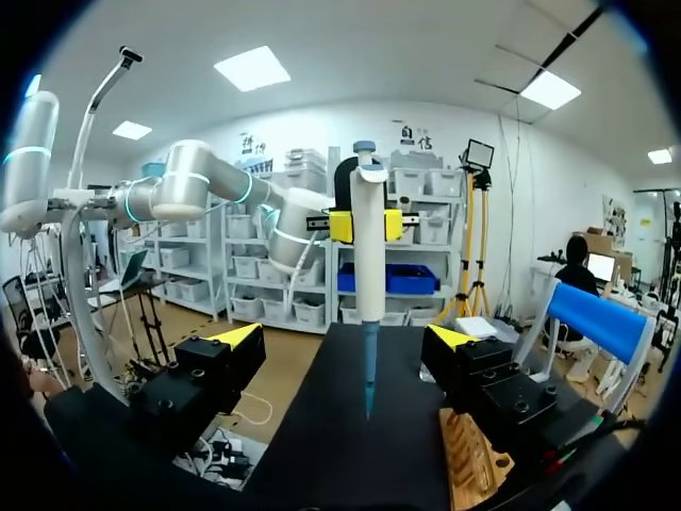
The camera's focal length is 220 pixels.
<question>Is the pipette seen at (368, 256) farther from the camera than point (264, 292)?
A. No
B. Yes</question>
<answer>A.</answer>
<question>Out of point (530, 259) and point (196, 246), which is closer in?
A. point (530, 259)
B. point (196, 246)</question>
<answer>A.</answer>
<question>Work out whether point (177, 307) or point (385, 342) is the more distant one.
A. point (385, 342)
B. point (177, 307)</question>
<answer>B.</answer>
<question>From this vantage point, how far off is point (303, 299)?
A. 4.89 m
B. 2.30 m</question>
<answer>B.</answer>
